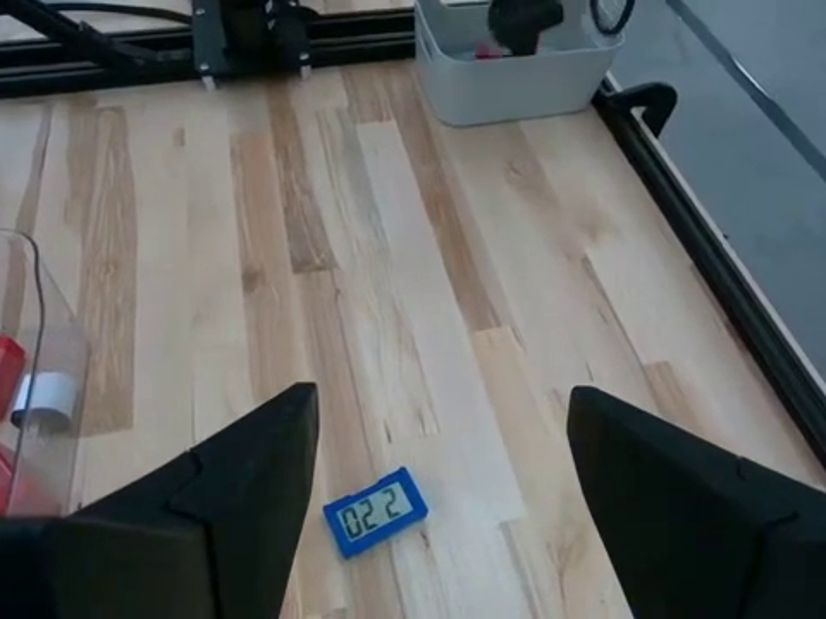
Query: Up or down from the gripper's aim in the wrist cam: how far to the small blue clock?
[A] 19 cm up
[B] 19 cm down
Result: B
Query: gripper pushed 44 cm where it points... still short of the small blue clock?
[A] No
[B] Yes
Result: A
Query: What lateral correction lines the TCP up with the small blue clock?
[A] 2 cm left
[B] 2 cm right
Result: A
